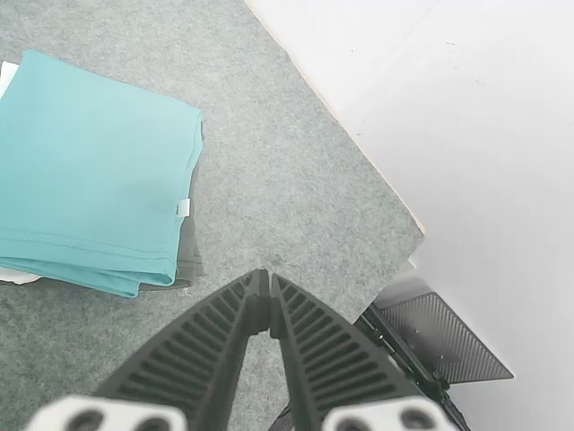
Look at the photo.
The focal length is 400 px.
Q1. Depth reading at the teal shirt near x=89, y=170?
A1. about 0.295m

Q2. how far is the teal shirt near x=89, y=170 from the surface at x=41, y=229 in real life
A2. about 0.053m

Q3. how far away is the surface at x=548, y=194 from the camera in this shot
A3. about 0.689m

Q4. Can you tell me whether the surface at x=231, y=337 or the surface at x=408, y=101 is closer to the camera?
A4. the surface at x=231, y=337

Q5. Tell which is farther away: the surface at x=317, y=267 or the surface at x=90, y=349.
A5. the surface at x=317, y=267

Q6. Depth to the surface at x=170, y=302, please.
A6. about 0.346m

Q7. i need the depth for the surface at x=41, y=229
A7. about 0.268m

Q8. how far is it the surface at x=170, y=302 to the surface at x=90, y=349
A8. about 0.068m

